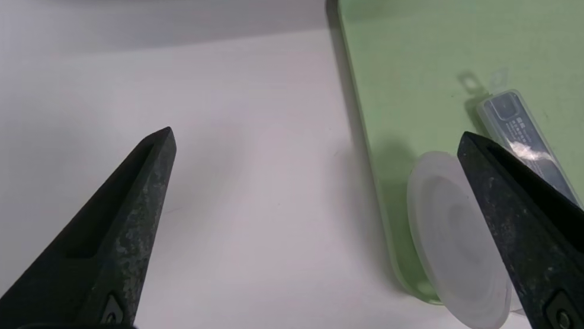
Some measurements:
Q1. Camera distance of the point at (x=55, y=281)? [millimeters] Tell me briefly.
A1. 68 millimeters, roughly.

Q2. What depth would a depth sensor at the camera report for the point at (x=337, y=160)? [millimeters] Answer in a sentence.
A2. The point at (x=337, y=160) sits about 290 millimeters away.

Q3. Camera-to-point at (x=352, y=245) range? [millimeters] Tell me briefly.
A3. Roughly 278 millimeters from the viewpoint.

Q4. dist the point at (x=416, y=32) to the point at (x=424, y=179)? [millimeters] Answer in a sentence.
A4. It comes to 143 millimeters.

